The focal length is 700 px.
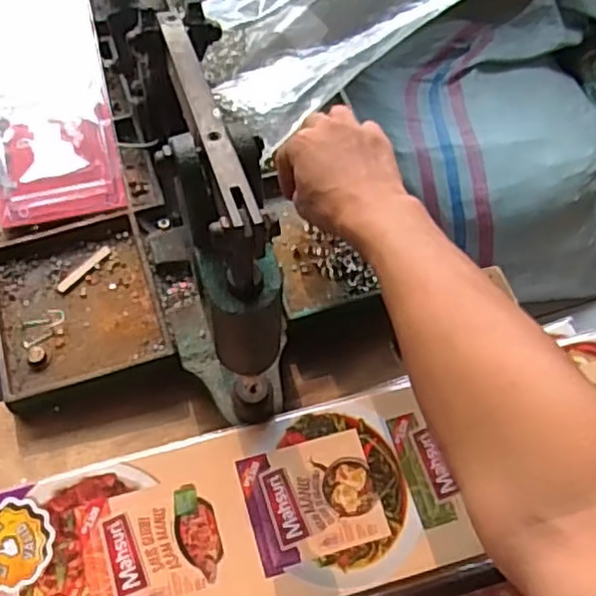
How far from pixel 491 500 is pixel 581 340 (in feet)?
0.937

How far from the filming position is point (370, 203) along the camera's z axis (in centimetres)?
47.6

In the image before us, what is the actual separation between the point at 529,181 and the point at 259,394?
3.001ft

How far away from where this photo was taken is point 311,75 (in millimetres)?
671

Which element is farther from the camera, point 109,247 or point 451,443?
point 109,247

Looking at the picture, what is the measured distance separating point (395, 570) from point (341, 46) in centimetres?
48.2

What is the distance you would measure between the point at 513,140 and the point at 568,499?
3.519ft

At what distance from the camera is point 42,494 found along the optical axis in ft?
1.524

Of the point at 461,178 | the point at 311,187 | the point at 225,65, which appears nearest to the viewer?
the point at 311,187

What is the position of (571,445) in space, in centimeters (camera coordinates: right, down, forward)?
(11.3, 6.1, 29.0)

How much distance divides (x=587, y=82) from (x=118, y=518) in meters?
1.417

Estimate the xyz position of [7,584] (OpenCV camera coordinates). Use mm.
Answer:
(-188, 186, 439)

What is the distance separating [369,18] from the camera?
707mm

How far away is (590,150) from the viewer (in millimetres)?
1313

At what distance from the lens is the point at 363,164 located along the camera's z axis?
50.6 centimetres

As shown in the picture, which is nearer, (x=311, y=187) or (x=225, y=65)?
(x=311, y=187)

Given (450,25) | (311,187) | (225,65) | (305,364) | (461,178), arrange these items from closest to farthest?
(311,187) → (305,364) → (225,65) → (461,178) → (450,25)

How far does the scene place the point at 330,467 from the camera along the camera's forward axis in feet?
1.605

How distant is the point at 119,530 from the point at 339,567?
15.0cm

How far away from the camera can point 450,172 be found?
1267 mm

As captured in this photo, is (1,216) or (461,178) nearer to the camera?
(1,216)

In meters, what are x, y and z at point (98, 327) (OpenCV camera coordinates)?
(-0.163, 0.024, 0.560)

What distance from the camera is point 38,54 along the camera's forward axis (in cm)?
68.7
